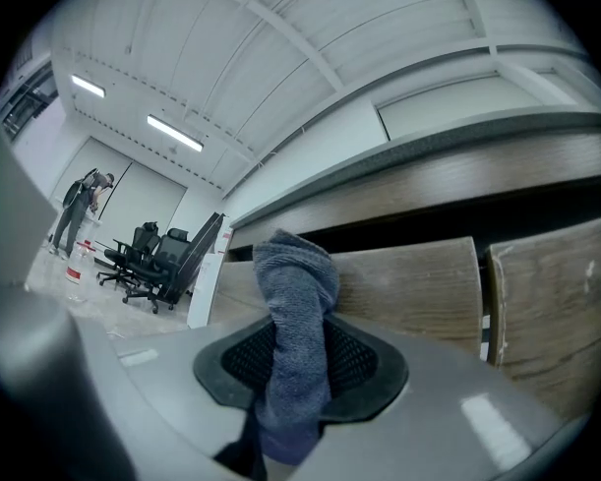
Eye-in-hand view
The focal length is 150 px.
Estimate the extra distance from the camera to the point at (341, 140) compared with the blue-grey terry cloth at (296, 287). (Unit: feet) No need to be exact. Leave out the unit.
3
Less than 6 feet from the camera: is that where the point at (196, 224) is?
no
Pick the farther one: the point at (214, 168) or the point at (274, 143).
point at (214, 168)
How far off is the point at (315, 144) from whoever took this picture? (Unit: feet) No need to be exact. Leave out the unit.
5
How far off is the point at (214, 168) from the blue-grey terry cloth at (296, 287)? (Unit: feet) No need to be exact. Leave out the unit.
12
